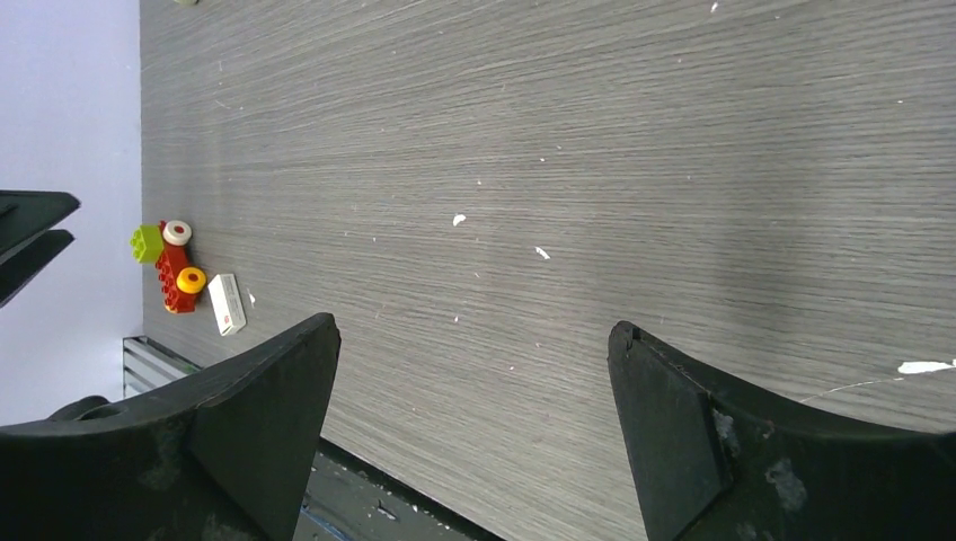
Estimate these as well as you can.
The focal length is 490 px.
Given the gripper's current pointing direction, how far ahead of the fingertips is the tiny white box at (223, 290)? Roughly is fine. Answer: 21 centimeters
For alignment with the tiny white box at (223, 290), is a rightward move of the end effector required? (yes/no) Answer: no
